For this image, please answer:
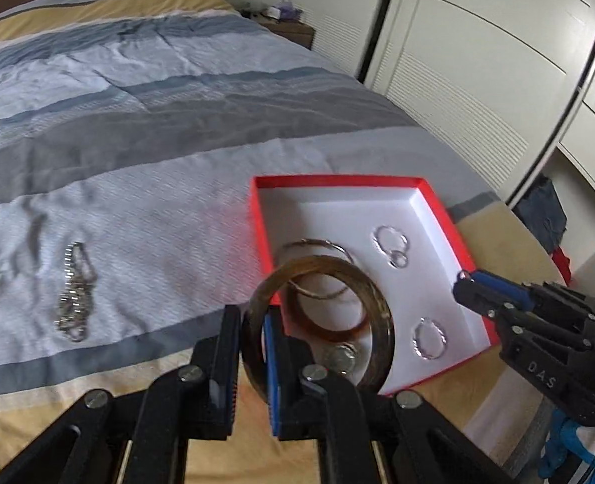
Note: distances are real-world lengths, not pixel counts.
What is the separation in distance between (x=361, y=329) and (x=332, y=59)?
1.641 metres

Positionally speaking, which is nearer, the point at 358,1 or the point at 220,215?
the point at 220,215

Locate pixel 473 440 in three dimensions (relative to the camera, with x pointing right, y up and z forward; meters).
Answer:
(0.166, -0.175, 0.198)

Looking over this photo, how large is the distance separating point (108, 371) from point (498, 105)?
127.6cm

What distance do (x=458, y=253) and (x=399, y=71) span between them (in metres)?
1.231

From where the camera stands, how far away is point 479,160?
1027 mm

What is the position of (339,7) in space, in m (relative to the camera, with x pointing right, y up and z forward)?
(0.273, 1.232, 1.273)

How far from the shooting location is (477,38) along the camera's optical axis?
32.19 inches

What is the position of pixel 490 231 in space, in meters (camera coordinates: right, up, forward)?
(0.286, 0.013, 0.387)

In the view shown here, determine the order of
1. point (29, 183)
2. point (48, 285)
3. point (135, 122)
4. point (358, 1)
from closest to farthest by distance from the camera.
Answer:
1. point (48, 285)
2. point (29, 183)
3. point (135, 122)
4. point (358, 1)

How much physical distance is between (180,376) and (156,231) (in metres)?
0.205

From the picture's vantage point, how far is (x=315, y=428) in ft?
0.223

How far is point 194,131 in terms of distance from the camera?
356mm

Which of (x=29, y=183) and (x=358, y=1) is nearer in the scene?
(x=29, y=183)

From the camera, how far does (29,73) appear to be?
408 mm

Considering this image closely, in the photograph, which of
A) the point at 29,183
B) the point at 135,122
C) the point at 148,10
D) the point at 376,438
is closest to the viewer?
the point at 376,438

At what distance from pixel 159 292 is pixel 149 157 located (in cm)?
17.2

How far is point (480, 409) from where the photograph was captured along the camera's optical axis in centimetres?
22.0

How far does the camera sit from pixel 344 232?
30.9 centimetres

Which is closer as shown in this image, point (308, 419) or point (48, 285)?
point (308, 419)

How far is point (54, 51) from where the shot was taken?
0.499m

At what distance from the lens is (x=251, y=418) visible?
183mm

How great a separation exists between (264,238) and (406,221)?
0.187 meters
